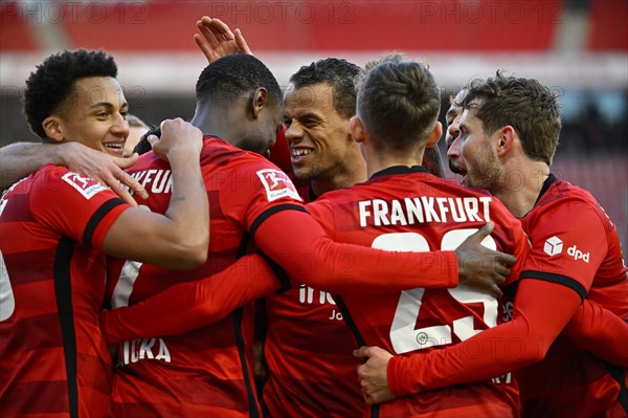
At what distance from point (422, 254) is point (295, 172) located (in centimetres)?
300

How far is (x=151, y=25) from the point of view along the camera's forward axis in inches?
1609

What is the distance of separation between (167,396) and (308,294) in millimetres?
1676

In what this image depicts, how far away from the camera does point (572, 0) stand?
40687 millimetres

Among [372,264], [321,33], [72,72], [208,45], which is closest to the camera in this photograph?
[372,264]

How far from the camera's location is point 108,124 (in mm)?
7906

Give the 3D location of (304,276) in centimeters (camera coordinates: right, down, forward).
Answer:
(-4, 26, 650)

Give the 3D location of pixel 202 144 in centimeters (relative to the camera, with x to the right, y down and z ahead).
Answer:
(-49, -28, 731)

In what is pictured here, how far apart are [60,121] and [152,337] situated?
133cm

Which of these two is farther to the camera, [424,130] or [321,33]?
[321,33]

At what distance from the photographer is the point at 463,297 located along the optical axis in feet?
21.9

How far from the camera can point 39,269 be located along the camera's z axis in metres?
6.80

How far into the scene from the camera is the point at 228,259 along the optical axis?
22.9 feet

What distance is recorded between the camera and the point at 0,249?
690 cm

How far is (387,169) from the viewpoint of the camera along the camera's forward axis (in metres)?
6.93

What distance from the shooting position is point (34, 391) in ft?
22.1

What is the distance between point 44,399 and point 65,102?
159 centimetres

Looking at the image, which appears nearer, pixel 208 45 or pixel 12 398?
pixel 12 398

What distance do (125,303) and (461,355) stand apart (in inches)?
60.2

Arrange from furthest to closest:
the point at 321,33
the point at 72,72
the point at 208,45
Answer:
1. the point at 321,33
2. the point at 208,45
3. the point at 72,72

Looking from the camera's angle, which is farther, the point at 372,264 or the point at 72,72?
the point at 72,72

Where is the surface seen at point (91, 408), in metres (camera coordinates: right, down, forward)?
(-0.90, 0.81, 6.81)

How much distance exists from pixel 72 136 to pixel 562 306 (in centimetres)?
247
